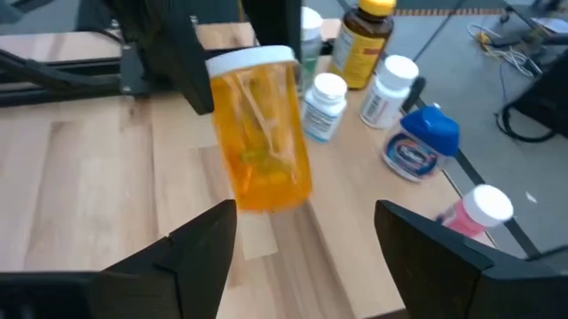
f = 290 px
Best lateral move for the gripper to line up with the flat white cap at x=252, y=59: left.
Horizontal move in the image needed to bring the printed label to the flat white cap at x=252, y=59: left.
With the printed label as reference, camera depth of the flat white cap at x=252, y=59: closer.
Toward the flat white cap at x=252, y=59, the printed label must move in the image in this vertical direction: up.
